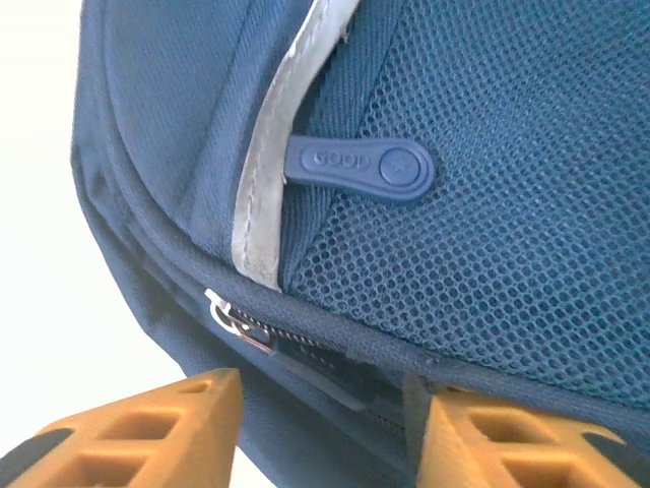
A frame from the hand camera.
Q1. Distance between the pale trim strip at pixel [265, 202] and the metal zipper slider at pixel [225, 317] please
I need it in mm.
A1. 27 mm

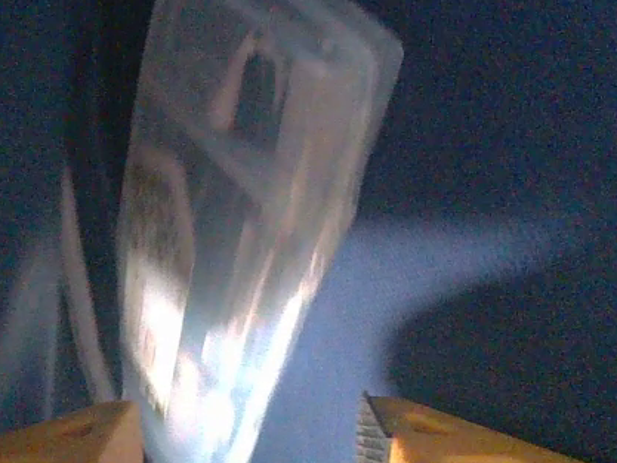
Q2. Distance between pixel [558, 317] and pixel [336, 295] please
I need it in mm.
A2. 34 mm

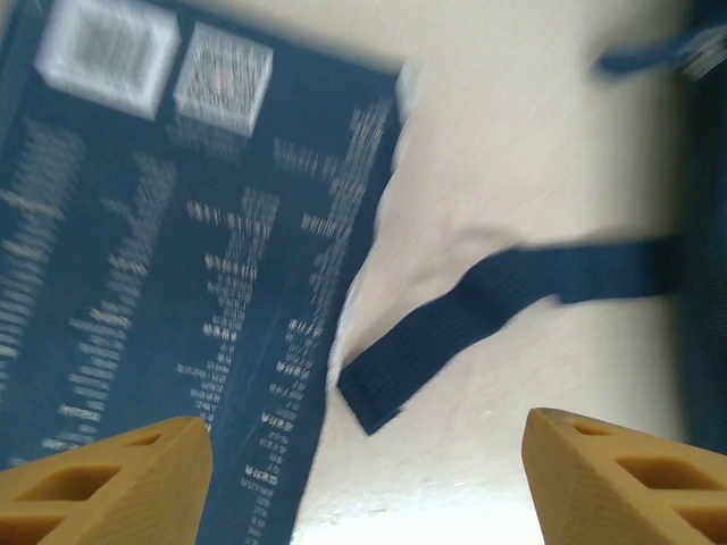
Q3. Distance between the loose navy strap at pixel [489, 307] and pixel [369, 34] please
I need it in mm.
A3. 109 mm

